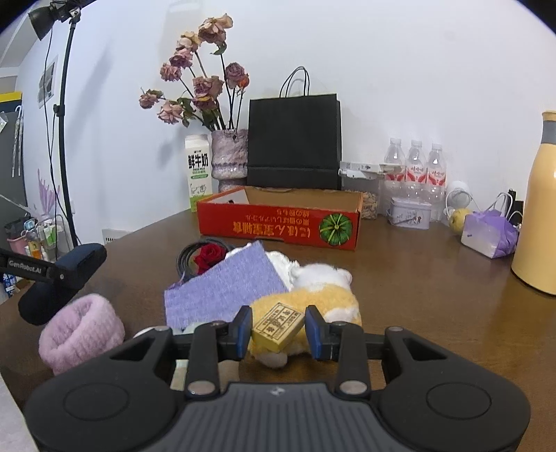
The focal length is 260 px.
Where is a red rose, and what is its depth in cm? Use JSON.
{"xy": [213, 253], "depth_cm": 35.4}
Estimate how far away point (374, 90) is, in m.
0.603
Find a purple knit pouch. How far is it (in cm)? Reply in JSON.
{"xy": [215, 295], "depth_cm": 29.7}
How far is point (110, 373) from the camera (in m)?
0.053
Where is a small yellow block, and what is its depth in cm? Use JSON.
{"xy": [280, 324], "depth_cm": 13.7}
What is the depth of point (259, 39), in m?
0.634
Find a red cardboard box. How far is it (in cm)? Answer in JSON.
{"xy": [325, 218], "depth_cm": 44.0}
